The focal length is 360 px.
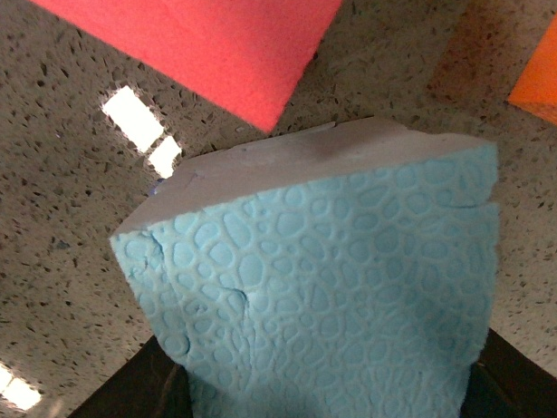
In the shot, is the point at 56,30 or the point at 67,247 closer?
the point at 56,30

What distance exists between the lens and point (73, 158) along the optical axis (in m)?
0.11

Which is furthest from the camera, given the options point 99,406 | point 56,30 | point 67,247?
point 67,247

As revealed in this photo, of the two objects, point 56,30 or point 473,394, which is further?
point 56,30

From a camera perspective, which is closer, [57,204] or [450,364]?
[450,364]

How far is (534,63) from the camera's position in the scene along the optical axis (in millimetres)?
110

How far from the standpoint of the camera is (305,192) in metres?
0.06

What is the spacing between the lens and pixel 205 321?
6.3 centimetres

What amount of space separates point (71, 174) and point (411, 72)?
11.1 cm

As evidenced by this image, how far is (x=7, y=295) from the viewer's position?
124 millimetres

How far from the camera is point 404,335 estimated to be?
63 mm

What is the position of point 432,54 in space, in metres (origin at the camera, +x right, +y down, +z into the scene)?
(0.047, -0.047, 0.109)

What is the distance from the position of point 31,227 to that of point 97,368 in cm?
5.9

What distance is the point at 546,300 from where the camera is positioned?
14.6 centimetres

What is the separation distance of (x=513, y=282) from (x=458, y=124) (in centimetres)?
7.0

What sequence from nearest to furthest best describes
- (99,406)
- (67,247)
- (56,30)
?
(99,406)
(56,30)
(67,247)

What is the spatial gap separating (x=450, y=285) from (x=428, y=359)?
0.58 inches

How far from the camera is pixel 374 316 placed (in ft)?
0.20

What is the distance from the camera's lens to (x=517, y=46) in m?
0.11

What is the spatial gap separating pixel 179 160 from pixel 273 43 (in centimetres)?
7.1

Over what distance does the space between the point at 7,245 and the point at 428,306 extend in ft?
0.42

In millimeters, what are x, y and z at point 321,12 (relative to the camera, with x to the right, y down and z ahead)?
(6, -27, 50)

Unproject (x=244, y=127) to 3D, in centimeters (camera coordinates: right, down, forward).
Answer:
(-1.1, -2.5, 11.2)
